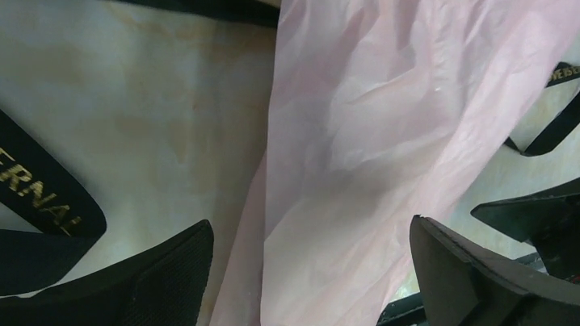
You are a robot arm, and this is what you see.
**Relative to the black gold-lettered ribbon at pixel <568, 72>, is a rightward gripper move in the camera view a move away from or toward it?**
Toward.

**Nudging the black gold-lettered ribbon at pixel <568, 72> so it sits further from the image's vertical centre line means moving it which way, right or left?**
Right.

